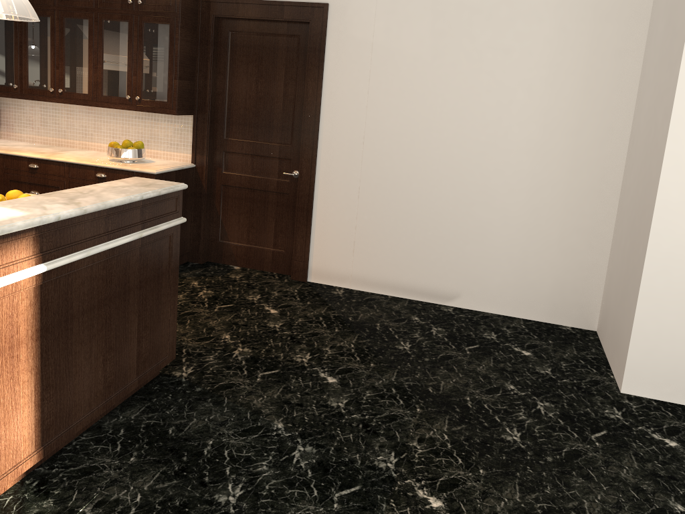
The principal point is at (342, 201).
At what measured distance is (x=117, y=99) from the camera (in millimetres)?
5045

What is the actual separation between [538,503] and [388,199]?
2.72 metres

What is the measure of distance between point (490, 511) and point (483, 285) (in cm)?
245

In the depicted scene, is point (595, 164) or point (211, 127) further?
point (211, 127)

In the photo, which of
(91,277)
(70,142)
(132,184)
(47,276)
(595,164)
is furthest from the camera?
(70,142)

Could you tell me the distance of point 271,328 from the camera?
4.09 meters

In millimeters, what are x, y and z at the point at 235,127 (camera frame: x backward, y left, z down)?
(-5223, 949, -651)

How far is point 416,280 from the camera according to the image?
4.89 metres

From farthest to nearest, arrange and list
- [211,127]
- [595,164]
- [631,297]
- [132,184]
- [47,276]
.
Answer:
[211,127]
[595,164]
[631,297]
[132,184]
[47,276]

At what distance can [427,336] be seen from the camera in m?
4.19

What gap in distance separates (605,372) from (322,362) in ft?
6.07

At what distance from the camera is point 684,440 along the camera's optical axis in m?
3.11

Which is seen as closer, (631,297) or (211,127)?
(631,297)

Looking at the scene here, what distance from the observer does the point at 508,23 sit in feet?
14.5

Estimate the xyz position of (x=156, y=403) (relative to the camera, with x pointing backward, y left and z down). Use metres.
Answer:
(-3.02, 0.95, 1.03)

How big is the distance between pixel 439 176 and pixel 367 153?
611 mm

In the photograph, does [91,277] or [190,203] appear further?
[190,203]

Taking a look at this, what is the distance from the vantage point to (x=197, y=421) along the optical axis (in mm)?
2894

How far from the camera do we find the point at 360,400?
322 centimetres

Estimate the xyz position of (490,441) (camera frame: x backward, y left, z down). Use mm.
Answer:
(-2940, -734, 1195)

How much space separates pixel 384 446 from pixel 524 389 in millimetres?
1125

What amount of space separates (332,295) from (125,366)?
87.2 inches

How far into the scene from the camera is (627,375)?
3.56 m
